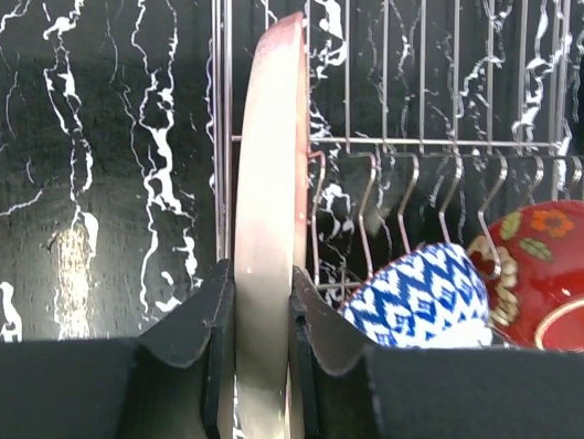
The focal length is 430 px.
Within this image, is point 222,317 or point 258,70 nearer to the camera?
point 222,317

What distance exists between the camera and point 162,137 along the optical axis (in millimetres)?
305

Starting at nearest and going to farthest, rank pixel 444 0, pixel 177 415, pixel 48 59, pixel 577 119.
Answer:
pixel 177 415
pixel 48 59
pixel 444 0
pixel 577 119

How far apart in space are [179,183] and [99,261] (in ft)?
0.262

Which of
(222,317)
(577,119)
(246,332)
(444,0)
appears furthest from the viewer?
(577,119)

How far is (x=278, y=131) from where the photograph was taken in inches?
4.71

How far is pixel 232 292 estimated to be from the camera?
0.369 feet

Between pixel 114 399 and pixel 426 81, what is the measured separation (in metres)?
0.368

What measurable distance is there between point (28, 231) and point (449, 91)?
1.126 feet

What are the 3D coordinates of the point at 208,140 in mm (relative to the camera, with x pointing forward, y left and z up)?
(314, 62, 58)

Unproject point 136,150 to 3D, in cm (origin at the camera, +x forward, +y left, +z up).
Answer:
(30.1, 11.1, 4.9)

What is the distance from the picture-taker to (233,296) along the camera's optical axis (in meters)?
0.113

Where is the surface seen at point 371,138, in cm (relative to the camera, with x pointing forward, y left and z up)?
(34.9, -6.3, 6.5)

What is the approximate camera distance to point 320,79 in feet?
1.090

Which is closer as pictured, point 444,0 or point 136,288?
point 136,288

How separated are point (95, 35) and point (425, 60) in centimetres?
25.4

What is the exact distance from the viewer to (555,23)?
15.18 inches

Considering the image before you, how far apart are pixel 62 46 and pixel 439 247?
0.281 metres

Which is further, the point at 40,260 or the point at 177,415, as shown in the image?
the point at 40,260

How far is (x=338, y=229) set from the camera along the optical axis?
349 mm

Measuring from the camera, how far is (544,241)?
0.929ft

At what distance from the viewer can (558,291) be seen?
0.274m

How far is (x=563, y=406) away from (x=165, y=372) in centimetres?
3.4
